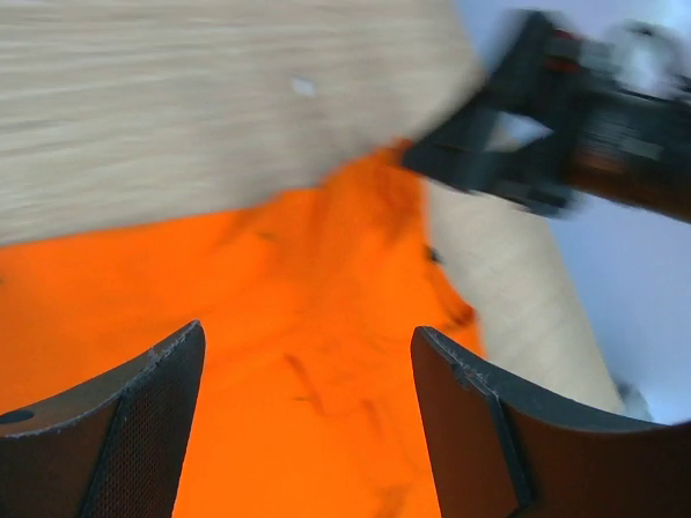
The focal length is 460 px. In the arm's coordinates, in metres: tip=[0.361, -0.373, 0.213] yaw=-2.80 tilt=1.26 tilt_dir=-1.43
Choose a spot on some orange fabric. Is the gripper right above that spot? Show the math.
Orange fabric: pixel (309, 286)
Going straight down, the gripper lands at: (161, 383)
Gap right in the picture ≈ 0.109 m
Gap up in the picture ≈ 0.085 m
Picture right, in the arm's axes = (cos(yaw), sin(yaw)) = (cos(-2.80), sin(-2.80)) = (-0.942, -0.335)
Picture up, in the arm's axes = (-sin(yaw), cos(yaw)) = (0.335, -0.942)
Move = gap right * picture right + gap up * picture up = 0.109 * (-0.942, -0.335) + 0.085 * (0.335, -0.942) = (-0.074, -0.117) m
Target = tip + move = (0.361, -0.373) + (-0.074, -0.117) = (0.287, -0.490) m
Distance to move = sqrt((-0.074)^2 + (-0.117)^2) = 0.138 m
Lined up (within 0.02 m)? 0.138 >= 0.02, so no
